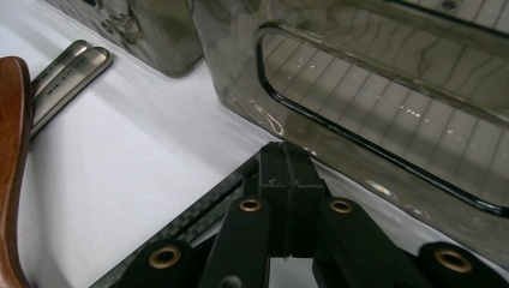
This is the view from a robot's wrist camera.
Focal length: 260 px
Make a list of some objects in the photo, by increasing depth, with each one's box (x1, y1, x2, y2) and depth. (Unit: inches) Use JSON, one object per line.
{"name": "black carbon fiber strip", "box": [91, 154, 258, 288], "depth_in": 4.2}
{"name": "clear gray plastic container", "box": [46, 0, 203, 77], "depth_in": 4.7}
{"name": "clear gray plastic container", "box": [190, 0, 509, 269], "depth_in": 4.9}
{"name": "silver metal utensil", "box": [31, 47, 112, 137], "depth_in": 5.7}
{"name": "silver metal utensil", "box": [31, 40, 91, 97], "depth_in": 6.1}

